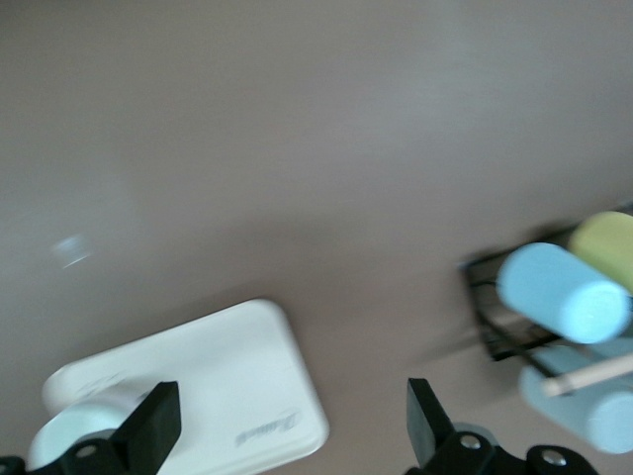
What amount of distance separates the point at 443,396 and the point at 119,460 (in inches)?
18.60

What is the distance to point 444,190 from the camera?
0.452 metres

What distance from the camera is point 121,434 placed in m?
0.115

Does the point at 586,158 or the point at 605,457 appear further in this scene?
the point at 605,457

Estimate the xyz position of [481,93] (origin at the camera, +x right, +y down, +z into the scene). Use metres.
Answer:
(0.184, -0.169, 0.434)

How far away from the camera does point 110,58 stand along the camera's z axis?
42.0 centimetres

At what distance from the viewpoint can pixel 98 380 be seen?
1.584 feet

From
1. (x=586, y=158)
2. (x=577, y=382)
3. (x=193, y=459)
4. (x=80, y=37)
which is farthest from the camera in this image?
(x=193, y=459)

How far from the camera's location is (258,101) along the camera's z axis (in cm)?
43.1

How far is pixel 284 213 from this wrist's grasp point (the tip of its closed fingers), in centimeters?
30.6

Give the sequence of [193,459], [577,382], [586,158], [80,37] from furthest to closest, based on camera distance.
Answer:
[193,459], [586,158], [80,37], [577,382]

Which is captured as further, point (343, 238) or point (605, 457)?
point (605, 457)

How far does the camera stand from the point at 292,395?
49.0 cm

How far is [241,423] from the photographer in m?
0.495

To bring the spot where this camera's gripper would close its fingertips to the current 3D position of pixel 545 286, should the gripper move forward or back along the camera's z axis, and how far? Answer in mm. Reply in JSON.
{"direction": "forward", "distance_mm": 176}

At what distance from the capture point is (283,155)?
1.449ft

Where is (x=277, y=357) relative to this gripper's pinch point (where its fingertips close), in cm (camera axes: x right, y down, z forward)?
(-4.3, 8.3, 31.7)

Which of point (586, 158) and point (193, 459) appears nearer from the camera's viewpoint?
point (586, 158)

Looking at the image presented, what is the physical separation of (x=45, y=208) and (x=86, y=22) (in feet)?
0.701

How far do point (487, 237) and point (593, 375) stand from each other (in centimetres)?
19.2

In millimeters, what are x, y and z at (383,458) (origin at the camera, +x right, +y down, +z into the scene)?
(85, 290, 509)

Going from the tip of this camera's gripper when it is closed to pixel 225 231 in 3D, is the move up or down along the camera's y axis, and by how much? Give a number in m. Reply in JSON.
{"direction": "up", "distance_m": 0.075}

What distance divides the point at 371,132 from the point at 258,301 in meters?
0.241

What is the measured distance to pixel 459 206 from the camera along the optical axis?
0.456m

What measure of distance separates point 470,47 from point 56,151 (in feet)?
1.588

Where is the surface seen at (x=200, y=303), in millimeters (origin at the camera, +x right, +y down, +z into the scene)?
(-146, 75, 469)

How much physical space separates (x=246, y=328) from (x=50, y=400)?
0.894 feet
